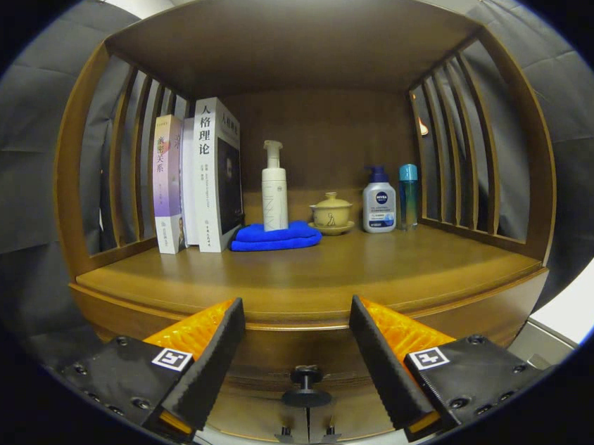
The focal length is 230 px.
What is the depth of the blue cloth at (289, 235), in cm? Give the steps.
Real size ≈ 12.6 cm
Edge pixels: (234, 239), (319, 233)
Size in pixels = √((319 − 234)² + (239 − 233)²) = 85 px
Distance from the camera = focal length × real size / size in pixels = 230 × 12.6 / 85 = 34.1 cm
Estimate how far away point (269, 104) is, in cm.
46.8
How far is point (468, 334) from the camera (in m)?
0.14
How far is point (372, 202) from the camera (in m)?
0.40
